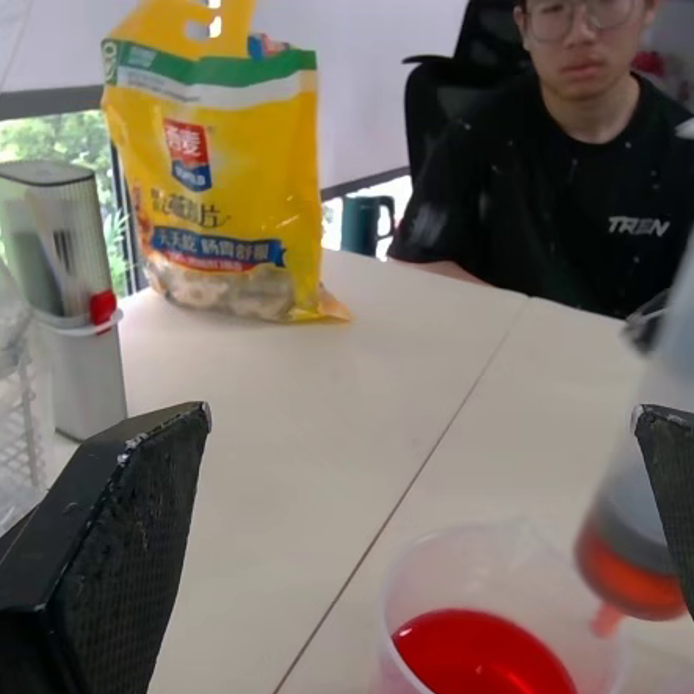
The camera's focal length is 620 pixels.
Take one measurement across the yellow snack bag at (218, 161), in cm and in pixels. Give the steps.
Actual span ≈ 16.9 cm
Edge pixels: (125, 172), (315, 150)
Apparent span = √((315 - 125)² + (172 - 150)²) = 191 px
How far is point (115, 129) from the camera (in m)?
0.53
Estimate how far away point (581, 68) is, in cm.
80.1
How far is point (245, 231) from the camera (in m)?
0.54
